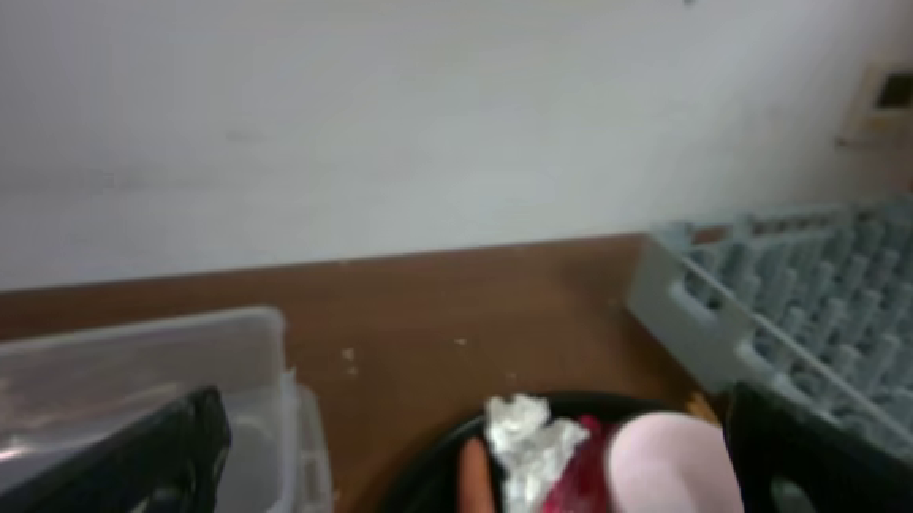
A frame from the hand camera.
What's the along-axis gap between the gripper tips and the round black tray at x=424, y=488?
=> Roughly 0.192 m ahead of the tips.
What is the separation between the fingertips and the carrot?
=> Around 0.329 m to the carrot.
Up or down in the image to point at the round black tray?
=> Looks like down.
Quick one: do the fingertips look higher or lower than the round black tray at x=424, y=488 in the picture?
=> The fingertips are higher in the picture.
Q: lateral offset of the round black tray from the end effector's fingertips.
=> 0.042 m to the left or so.
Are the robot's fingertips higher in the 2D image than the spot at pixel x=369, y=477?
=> Yes.
